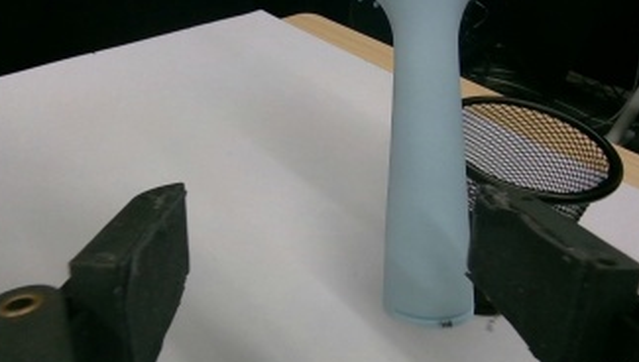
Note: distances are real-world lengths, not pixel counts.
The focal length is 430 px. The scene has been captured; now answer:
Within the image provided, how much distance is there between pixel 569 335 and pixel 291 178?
0.901 ft

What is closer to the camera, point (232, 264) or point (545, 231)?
point (545, 231)

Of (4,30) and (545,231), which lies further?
(4,30)

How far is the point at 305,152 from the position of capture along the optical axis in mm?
362

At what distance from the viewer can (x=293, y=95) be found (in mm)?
434

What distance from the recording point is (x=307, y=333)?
0.780ft

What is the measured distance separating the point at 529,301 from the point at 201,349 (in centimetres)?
19.1

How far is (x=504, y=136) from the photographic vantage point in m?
0.264

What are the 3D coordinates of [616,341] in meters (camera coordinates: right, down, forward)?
(0.046, 0.025, 0.069)

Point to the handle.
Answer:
(425, 176)

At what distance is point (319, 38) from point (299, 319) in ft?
1.439

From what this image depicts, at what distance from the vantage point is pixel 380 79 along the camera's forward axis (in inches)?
18.54

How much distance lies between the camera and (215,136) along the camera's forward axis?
37.0cm

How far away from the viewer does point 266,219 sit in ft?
0.988

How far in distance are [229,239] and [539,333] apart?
231 mm

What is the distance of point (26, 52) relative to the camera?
75.0 cm

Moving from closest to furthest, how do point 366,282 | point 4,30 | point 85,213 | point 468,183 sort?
point 468,183 < point 366,282 < point 85,213 < point 4,30

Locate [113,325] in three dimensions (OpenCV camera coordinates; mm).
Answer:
(-31, 22, 62)
